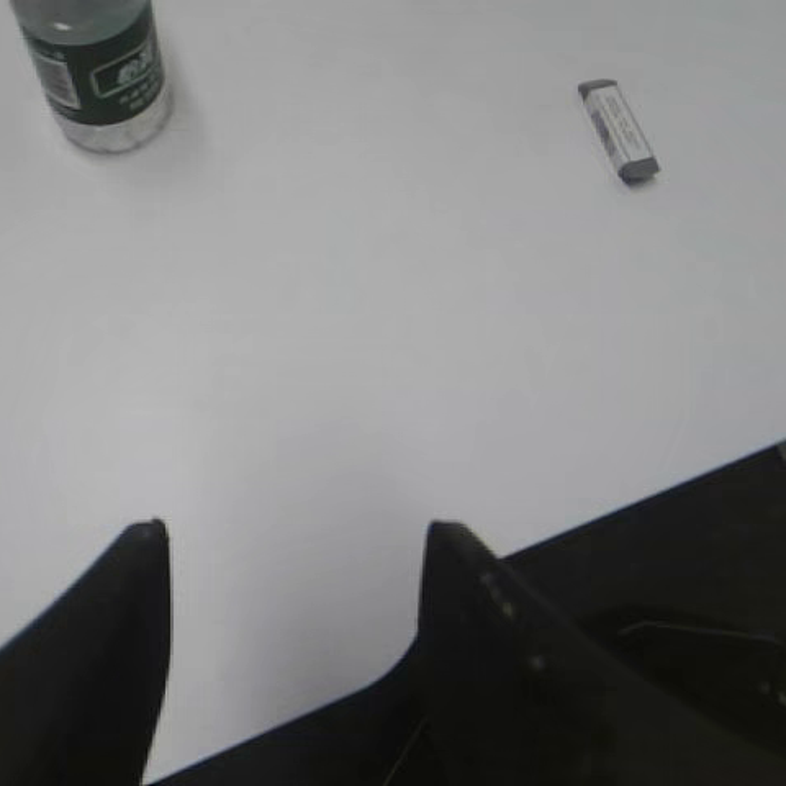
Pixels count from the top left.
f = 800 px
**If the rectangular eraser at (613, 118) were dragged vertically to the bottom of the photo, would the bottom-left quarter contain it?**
no

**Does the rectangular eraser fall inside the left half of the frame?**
no

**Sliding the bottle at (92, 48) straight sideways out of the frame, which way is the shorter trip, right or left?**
left

